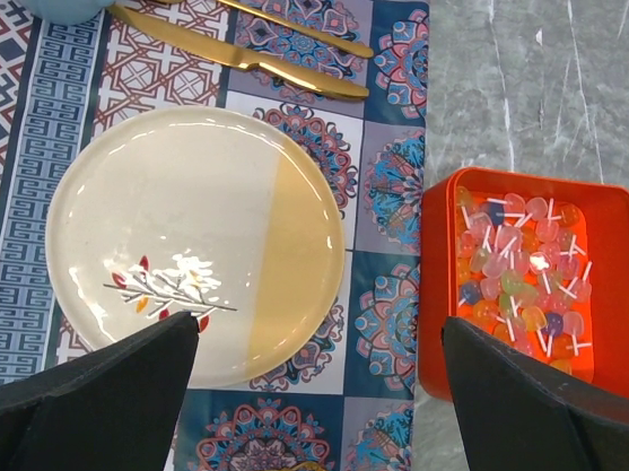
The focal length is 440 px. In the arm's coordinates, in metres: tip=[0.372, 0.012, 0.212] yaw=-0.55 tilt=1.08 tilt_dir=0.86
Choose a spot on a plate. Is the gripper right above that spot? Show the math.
Plate: pixel (195, 209)
Where the gripper would land: (257, 339)
Offset right in the image ≈ -0.049 m
Offset up in the image ≈ 0.094 m
Image right, in the arm's axes = (cos(yaw), sin(yaw)) = (cos(-0.55), sin(-0.55)) = (0.853, -0.523)
Image up, in the arm's axes = (-sin(yaw), cos(yaw)) = (0.523, 0.853)
Move = offset right × image right + offset up × image up = -0.049 × (0.853, -0.523) + 0.094 × (0.523, 0.853) = (0.007, 0.106) m
New position = tip + move = (0.372, 0.012) + (0.007, 0.106) = (0.379, 0.118) m
Distance to move = √(0.007² + 0.106²) = 0.106 m
Lined up (within 0.02 m)? 0.106 ≥ 0.02, so no
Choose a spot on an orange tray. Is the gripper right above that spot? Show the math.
Orange tray: pixel (614, 366)
Where the gripper would land: (257, 339)
Offset right in the image ≈ 0.316 m
Offset up in the image ≈ -0.018 m
Image right, in the arm's axes = (cos(yaw), sin(yaw)) = (cos(-0.55), sin(-0.55)) = (0.853, -0.523)
Image up, in the arm's axes = (-sin(yaw), cos(yaw)) = (0.523, 0.853)
Move = offset right × image right + offset up × image up = 0.316 × (0.853, -0.523) + (-0.018) × (0.523, 0.853) = (0.260, -0.181) m
New position = tip + move = (0.372, 0.012) + (0.260, -0.181) = (0.632, -0.169) m
Distance to move = √(0.260² + (-0.181)²) = 0.317 m
Lined up (within 0.02 m)? 0.317 ≥ 0.02, so no
